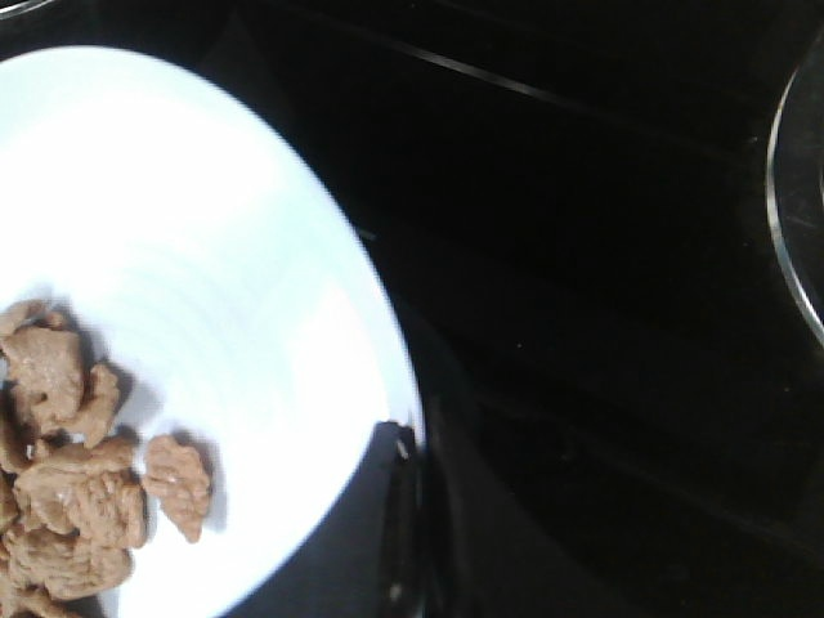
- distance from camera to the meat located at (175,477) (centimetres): 15.1
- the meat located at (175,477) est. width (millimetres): 13
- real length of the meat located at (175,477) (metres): 0.022
